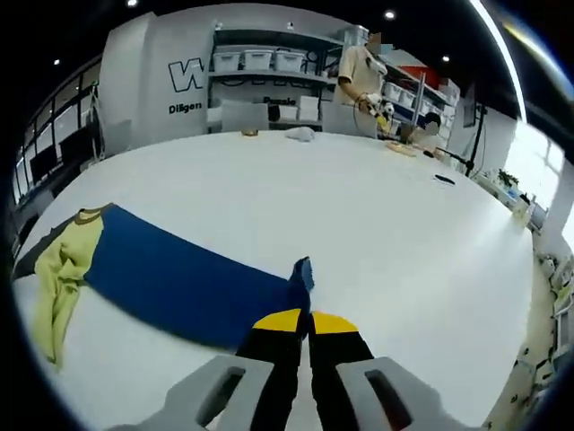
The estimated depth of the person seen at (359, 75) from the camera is 931 millimeters.
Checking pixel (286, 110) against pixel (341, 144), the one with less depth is pixel (341, 144).
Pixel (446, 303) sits 167 millimeters from the camera.
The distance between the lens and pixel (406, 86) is 2200 millimeters.
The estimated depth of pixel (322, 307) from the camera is 167 millimeters.
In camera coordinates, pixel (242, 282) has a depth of 180 millimeters.
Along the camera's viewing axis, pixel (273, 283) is 184 millimeters out.
